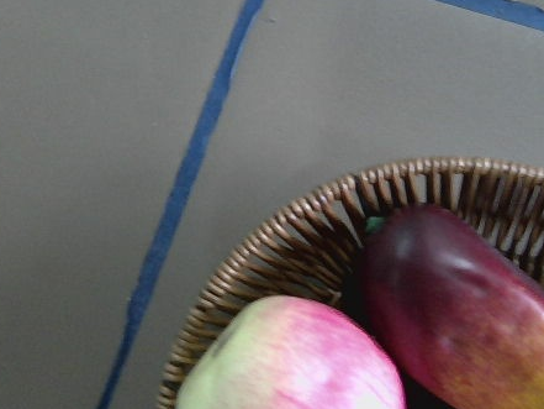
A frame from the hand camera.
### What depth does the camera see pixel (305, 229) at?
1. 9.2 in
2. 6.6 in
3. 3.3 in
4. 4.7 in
1

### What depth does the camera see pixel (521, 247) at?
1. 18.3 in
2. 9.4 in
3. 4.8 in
2

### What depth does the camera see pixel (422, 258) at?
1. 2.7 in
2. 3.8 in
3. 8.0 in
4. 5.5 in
3

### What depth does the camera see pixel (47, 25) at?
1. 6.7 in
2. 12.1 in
2

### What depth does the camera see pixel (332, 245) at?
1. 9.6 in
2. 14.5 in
1

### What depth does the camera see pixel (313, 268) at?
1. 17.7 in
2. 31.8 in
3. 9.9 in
3

